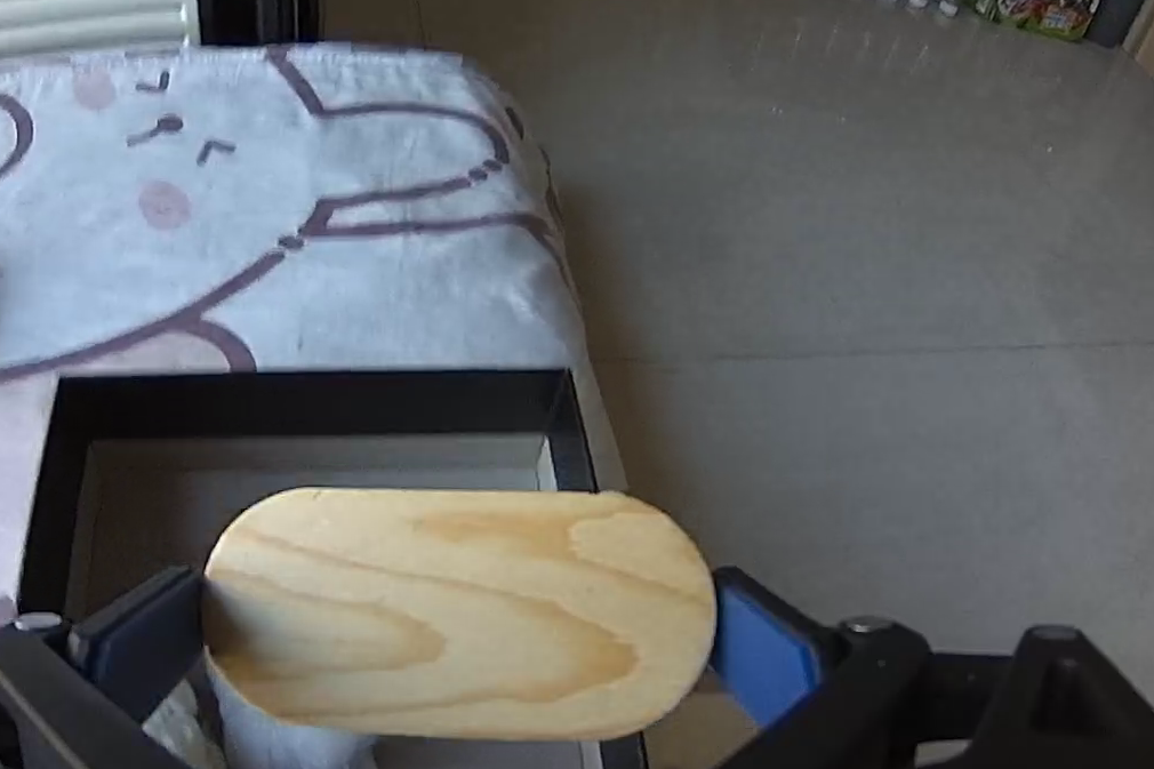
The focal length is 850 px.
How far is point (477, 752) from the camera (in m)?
0.29
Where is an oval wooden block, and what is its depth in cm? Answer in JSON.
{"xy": [461, 609], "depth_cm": 12.4}
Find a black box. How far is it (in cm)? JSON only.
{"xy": [315, 394], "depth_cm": 32.1}
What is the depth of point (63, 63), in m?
0.52
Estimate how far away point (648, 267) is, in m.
0.71
